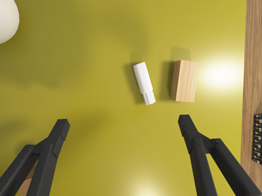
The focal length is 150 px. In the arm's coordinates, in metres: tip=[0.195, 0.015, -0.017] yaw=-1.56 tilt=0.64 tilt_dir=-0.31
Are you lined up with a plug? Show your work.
Plug: pixel (144, 83)
Going straight down, the gripper lands at: (117, 110)
Offset right in the image ≈ 0.030 m
Offset up in the image ≈ 0.032 m
Image right, in the arm's axes = (cos(yaw), sin(yaw)) = (cos(-1.56), sin(-1.56)) = (0.011, -1.000)
Image up, in the arm's axes = (-sin(yaw), cos(yaw)) = (1.000, 0.011)
Move = offset right * image right + offset up * image up = 0.030 * (0.011, -1.000) + 0.032 * (1.000, 0.011) = (0.032, -0.030) m
Target = tip + move = (0.195, 0.015) + (0.032, -0.030) = (0.227, -0.015) m
Distance to move = sqrt(0.032^2 + (-0.030)^2) = 0.044 m
Lined up (within 0.02 m)? 0.044 >= 0.02, so no
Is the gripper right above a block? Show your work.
Block: pixel (184, 80)
Going straight down, the gripper lands at: (117, 110)
Offset right in the image ≈ 0.079 m
Offset up in the image ≈ 0.032 m
Image right, in the arm's axes = (cos(yaw), sin(yaw)) = (cos(-1.56), sin(-1.56)) = (0.011, -1.000)
Image up, in the arm's axes = (-sin(yaw), cos(yaw)) = (1.000, 0.011)
Move = offset right * image right + offset up * image up = 0.079 * (0.011, -1.000) + 0.032 * (1.000, 0.011) = (0.033, -0.079) m
Target = tip + move = (0.195, 0.015) + (0.033, -0.079) = (0.228, -0.064) m
Distance to move = sqrt(0.033^2 + (-0.079)^2) = 0.086 m
Lined up (within 0.02 m)? 0.086 >= 0.02, so no
